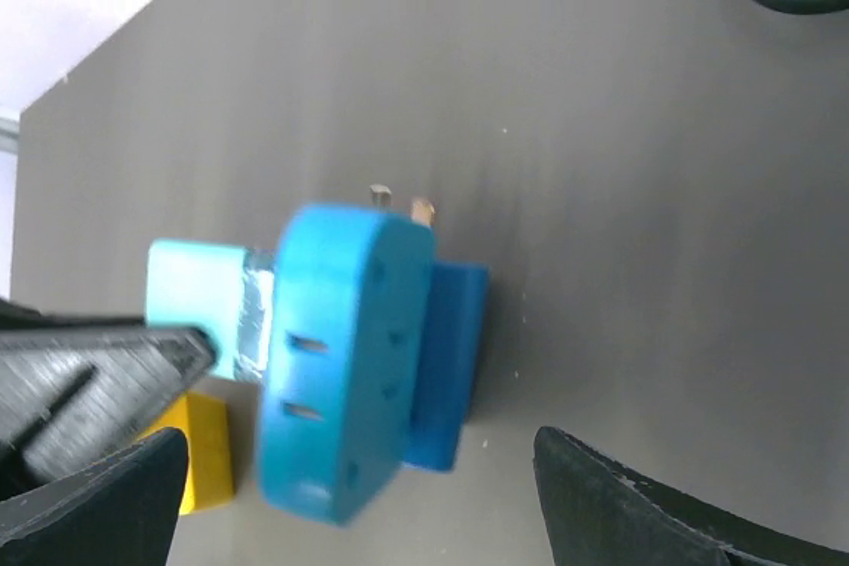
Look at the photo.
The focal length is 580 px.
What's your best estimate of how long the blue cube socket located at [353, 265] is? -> 7.3 cm
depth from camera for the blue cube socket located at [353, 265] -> 12.4 cm
